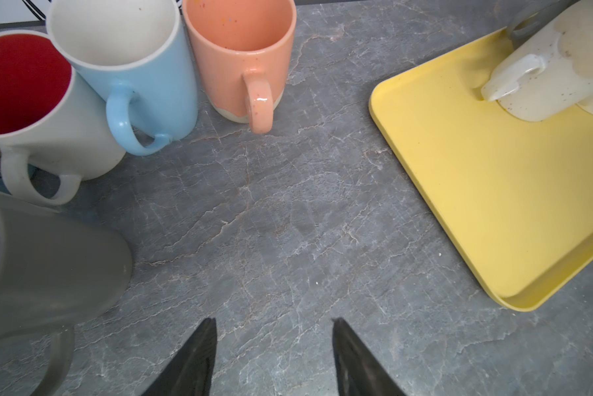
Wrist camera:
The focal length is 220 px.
If a perception system reported the plain grey cylindrical mug @ (47, 267)'s side relative to the gripper in the camera view with left and right swapped by a bug, which side would it report, right or left?
right
Suppose the plain grey cylindrical mug @ (47, 267) moved straight down the image without any sideways drift. Would it end up in the right half of the frame?
no
